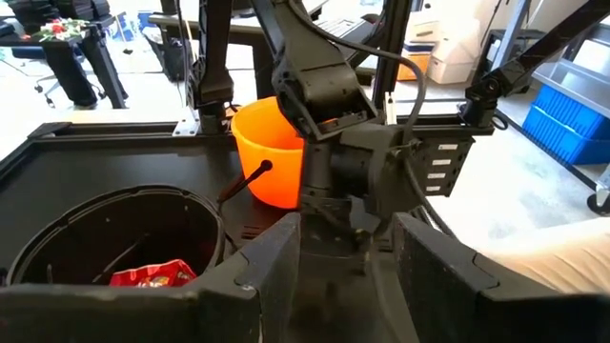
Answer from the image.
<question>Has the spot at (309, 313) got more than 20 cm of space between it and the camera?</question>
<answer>yes</answer>
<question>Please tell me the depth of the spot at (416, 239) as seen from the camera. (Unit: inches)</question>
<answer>3.2 in</answer>
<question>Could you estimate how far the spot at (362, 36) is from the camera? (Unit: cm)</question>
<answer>104.5 cm</answer>
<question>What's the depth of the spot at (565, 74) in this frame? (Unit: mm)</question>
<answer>2157 mm</answer>
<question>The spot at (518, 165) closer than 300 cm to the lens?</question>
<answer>yes</answer>
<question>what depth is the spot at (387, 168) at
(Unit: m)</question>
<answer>0.248 m</answer>
